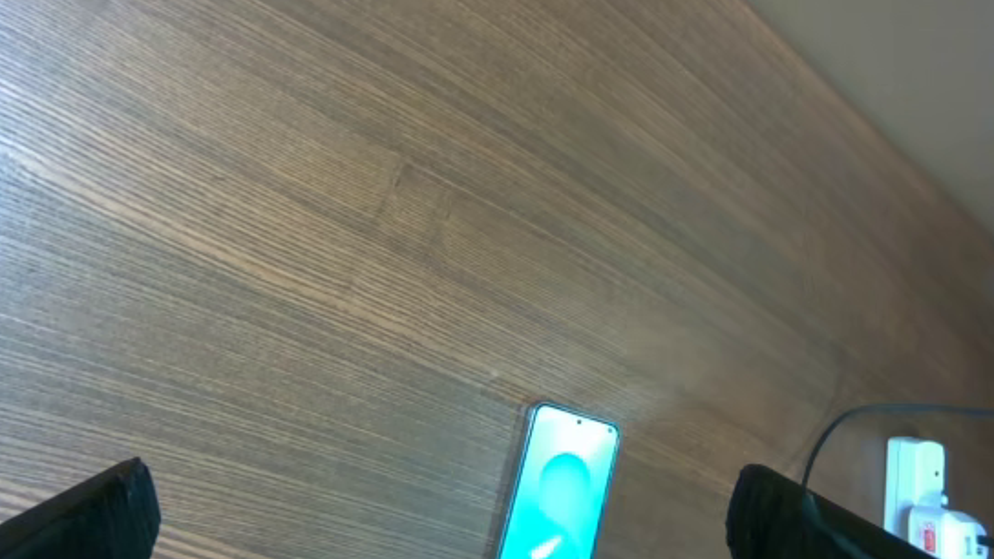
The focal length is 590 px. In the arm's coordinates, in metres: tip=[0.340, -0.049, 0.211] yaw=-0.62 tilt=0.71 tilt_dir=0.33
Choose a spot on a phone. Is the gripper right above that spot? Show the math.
Phone: at (571, 439)
Spot straight below the gripper: (247, 391)
Offset right in the picture: about 0.195 m
Offset up in the picture: about -0.034 m
Picture right, in the arm's axes = (cos(yaw), sin(yaw)) = (cos(-0.62), sin(-0.62)) = (0.814, -0.581)
Picture up, in the arm's axes = (-sin(yaw), cos(yaw)) = (0.581, 0.814)
Move = offset right * picture right + offset up * picture up = 0.195 * (0.814, -0.581) + (-0.034) * (0.581, 0.814) = (0.139, -0.141) m
Goal = tip + move = (0.340, -0.049) + (0.139, -0.141) = (0.479, -0.190) m
Length of the move = sqrt(0.139^2 + (-0.141)^2) = 0.198 m
Lined up (within 0.02 m)? 0.198 >= 0.02, so no
